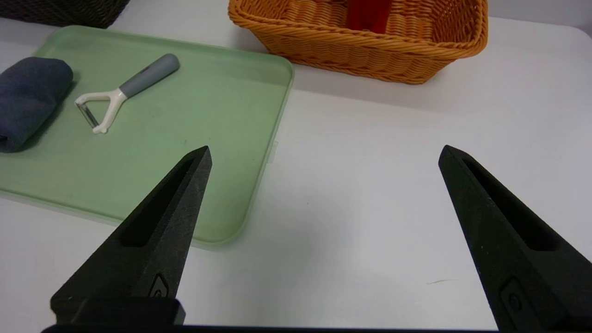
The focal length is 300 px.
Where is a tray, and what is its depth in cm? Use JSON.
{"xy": [85, 171], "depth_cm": 35.2}
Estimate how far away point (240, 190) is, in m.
0.34
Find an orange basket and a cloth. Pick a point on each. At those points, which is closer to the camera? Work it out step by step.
Orange basket: at (436, 28), depth ≈ 42.4 cm
Cloth: at (35, 81), depth ≈ 36.3 cm
Depths: 36.3 < 42.4
Closer to the camera: cloth
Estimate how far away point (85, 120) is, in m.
0.39
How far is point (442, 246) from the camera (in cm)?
30.3
